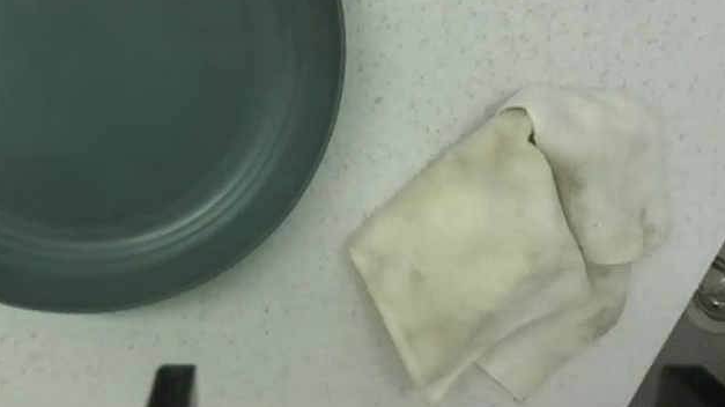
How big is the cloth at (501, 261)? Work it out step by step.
Actual size ≈ 18.8 cm
Opposite edges: (398, 349), (657, 130)
Size in pixels = √((657 − 398)² + (349 − 130)²) = 339 px
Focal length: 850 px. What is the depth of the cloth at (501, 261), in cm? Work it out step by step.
Distance from the camera = focal length × actual size / size in pixels = 850 × 18.8 / 339 = 47.1 cm
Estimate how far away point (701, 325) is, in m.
0.582
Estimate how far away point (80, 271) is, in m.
0.450
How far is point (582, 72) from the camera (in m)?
0.464
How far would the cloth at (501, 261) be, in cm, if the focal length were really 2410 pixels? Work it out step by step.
Distance from the camera = focal length × actual size / size in pixels = 2410 × 18.8 / 339 = 133.7 cm
